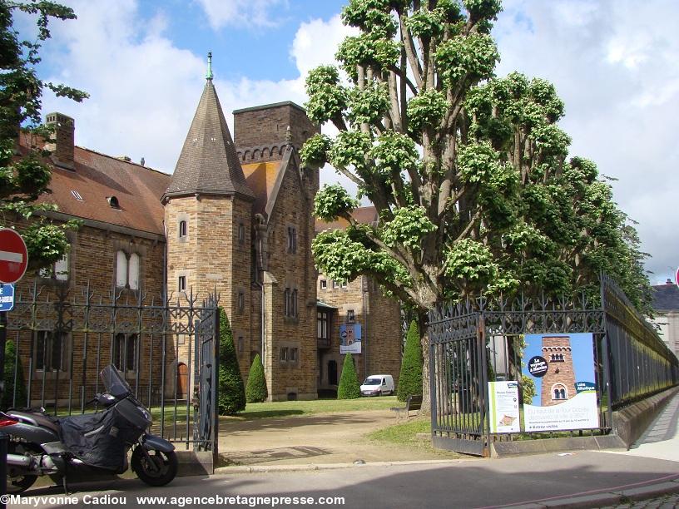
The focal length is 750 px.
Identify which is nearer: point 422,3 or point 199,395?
point 199,395

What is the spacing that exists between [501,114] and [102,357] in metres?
21.0

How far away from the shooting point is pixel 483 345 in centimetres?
1238

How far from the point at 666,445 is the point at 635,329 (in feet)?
22.7

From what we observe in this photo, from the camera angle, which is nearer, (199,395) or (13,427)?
(13,427)

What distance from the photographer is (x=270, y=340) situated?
4300 centimetres

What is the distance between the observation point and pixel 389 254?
789 inches

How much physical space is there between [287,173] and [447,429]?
35200 millimetres

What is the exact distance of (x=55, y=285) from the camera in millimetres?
33094

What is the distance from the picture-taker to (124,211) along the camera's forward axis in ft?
129

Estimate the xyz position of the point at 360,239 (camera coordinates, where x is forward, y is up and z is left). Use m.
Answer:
(20.52, 0.42, -0.58)

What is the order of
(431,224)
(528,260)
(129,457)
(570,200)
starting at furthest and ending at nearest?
(570,200)
(528,260)
(431,224)
(129,457)

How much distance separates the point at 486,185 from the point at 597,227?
13977 mm

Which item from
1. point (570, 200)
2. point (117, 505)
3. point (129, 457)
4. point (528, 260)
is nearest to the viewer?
point (117, 505)

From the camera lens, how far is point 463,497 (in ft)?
29.6

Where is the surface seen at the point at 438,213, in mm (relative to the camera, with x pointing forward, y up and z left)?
(20047, 1096, -2623)

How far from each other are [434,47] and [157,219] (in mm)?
24543

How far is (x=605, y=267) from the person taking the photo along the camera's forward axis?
107 feet

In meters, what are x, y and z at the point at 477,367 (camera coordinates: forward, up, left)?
(12.77, -1.91, -2.33)

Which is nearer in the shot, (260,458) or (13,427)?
(13,427)

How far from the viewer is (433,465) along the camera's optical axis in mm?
11891

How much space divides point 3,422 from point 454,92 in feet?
48.6

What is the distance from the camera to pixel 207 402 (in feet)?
36.4
